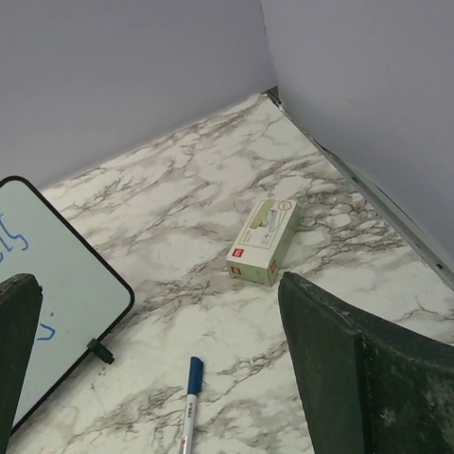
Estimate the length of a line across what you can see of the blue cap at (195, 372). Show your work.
Actual size ≈ 3.7 cm
Opposite edges: (194, 393), (197, 357)
Apparent size = √((197 − 194)² + (393 − 357)²) = 36 px
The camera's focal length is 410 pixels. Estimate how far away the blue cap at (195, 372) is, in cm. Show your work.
Distance from the camera = focal length × actual size / apparent size = 410 × 3.7 / 36 = 42.1 cm
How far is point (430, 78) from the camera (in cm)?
38.0
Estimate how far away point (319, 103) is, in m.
0.643
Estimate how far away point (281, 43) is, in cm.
68.9
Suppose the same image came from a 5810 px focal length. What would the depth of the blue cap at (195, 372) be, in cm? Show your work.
Distance from the camera = focal length × actual size / apparent size = 5810 × 3.7 / 36 = 597.1 cm
